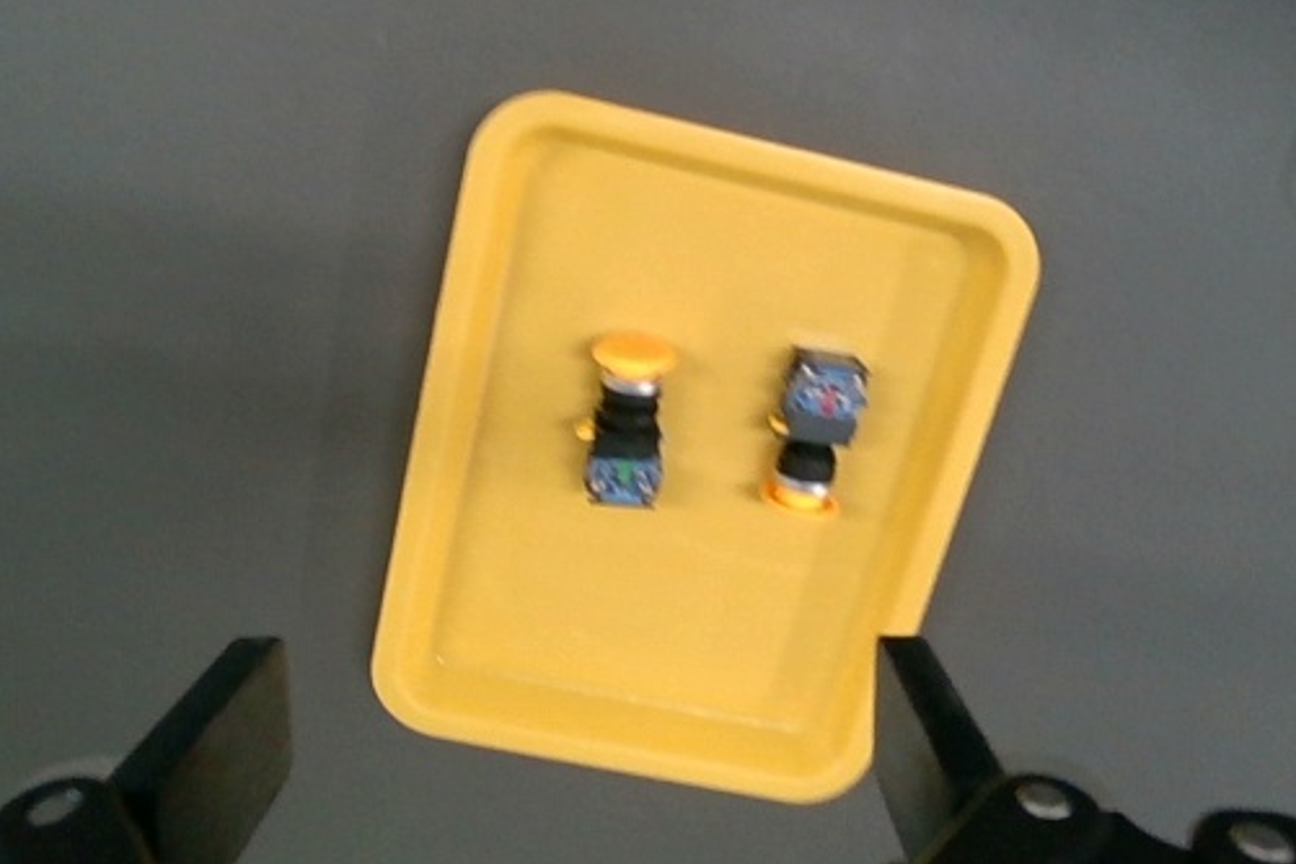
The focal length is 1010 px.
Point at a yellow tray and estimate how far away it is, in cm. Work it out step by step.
Location: (681, 640)
Opposite edges: (424, 395), (952, 523)
Size in the image = √((952 - 424)² + (523 - 395)²) = 543 px
Physical size ≈ 26.4 cm
Depth = focal length × physical size / size in the image = 1010 × 26.4 / 543 = 49.1 cm
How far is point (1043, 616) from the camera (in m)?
0.535
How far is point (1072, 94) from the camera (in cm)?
46.5
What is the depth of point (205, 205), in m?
0.474
